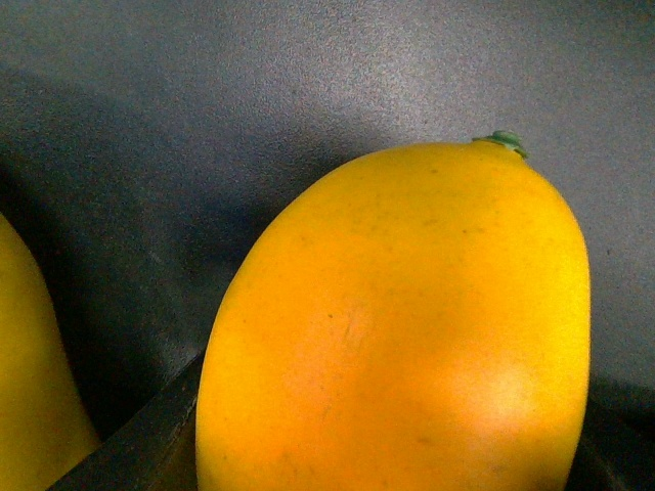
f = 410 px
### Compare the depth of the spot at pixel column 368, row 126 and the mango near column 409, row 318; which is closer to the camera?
mango near column 409, row 318

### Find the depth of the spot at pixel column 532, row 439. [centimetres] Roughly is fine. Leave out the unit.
5

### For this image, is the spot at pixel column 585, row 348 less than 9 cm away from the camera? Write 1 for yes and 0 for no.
1

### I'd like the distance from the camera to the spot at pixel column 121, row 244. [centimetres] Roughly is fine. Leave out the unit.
10

